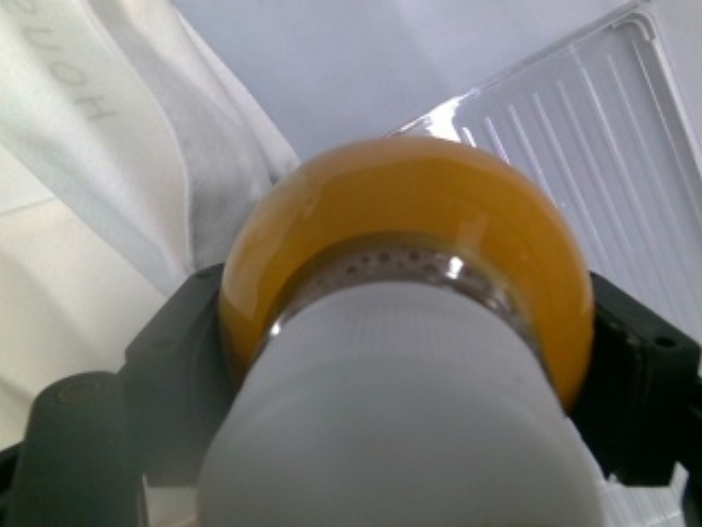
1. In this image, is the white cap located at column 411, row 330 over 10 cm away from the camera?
no
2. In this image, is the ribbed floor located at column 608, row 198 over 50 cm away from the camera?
no
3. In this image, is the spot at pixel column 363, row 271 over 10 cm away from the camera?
no
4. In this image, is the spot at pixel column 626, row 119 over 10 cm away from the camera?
yes
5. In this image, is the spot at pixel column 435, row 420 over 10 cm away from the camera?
no
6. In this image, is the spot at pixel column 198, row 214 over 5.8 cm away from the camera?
yes
